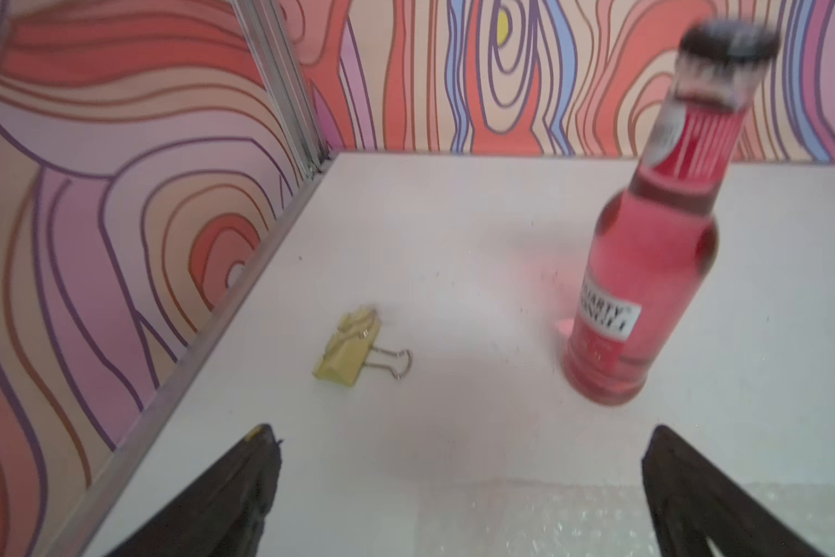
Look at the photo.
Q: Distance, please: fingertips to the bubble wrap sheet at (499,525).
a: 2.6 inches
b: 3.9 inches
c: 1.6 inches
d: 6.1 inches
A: d
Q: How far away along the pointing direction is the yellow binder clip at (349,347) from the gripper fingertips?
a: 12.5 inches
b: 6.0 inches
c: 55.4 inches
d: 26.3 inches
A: b
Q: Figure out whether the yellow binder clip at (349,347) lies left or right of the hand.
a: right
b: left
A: b
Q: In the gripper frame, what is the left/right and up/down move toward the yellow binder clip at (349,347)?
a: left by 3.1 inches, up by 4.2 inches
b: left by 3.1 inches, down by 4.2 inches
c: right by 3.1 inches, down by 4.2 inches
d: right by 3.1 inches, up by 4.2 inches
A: b
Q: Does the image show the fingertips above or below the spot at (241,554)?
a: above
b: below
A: a
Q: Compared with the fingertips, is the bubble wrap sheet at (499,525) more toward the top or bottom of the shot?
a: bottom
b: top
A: a
